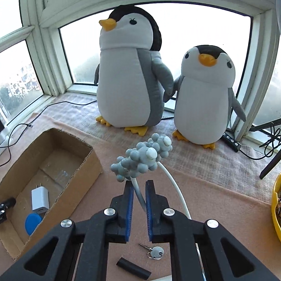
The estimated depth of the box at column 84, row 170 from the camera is 213 millimetres.
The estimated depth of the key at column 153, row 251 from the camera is 165 millimetres.
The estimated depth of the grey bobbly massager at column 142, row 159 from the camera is 98 millimetres.
